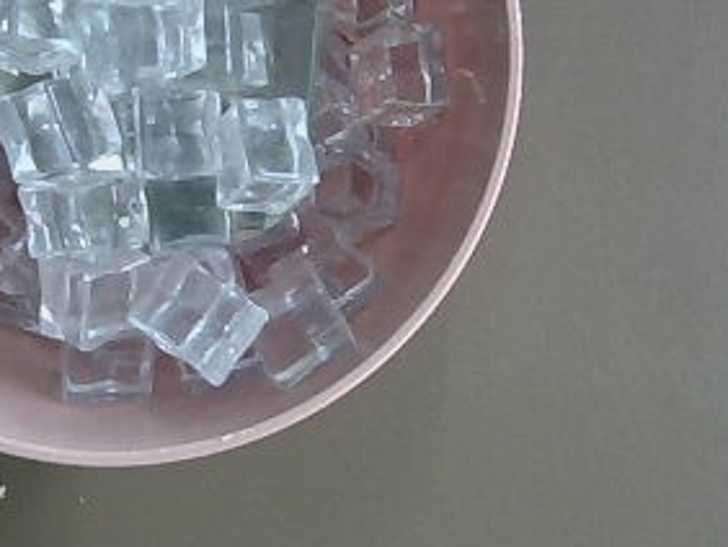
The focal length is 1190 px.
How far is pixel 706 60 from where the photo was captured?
0.40 m

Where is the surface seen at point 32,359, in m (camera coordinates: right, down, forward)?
(-0.092, 0.024, 0.326)

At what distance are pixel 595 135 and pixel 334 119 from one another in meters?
0.10

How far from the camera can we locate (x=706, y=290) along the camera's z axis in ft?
1.29

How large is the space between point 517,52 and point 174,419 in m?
0.12

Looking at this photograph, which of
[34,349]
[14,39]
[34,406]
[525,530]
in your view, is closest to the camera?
[14,39]

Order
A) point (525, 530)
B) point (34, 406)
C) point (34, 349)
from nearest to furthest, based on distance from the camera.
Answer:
point (34, 406)
point (34, 349)
point (525, 530)

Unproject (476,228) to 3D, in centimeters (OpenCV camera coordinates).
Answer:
(2.7, -1.1, 29.2)

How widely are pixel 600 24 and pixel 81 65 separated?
0.598ft

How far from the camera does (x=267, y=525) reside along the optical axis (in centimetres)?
37.8

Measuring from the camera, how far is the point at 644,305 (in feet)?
1.29

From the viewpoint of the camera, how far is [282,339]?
0.993 ft

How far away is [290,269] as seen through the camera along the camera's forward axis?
0.32 m

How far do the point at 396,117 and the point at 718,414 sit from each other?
148 mm

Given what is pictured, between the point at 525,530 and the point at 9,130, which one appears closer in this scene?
the point at 9,130

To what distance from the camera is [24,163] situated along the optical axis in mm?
291

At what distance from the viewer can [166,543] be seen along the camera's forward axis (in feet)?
1.23

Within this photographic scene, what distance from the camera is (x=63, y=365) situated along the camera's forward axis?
0.32 m

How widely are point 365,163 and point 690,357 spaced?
0.427 ft

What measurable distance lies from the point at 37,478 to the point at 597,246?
19.4cm

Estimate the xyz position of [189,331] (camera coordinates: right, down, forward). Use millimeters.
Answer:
(-42, 14, 284)

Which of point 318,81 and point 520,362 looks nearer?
point 318,81
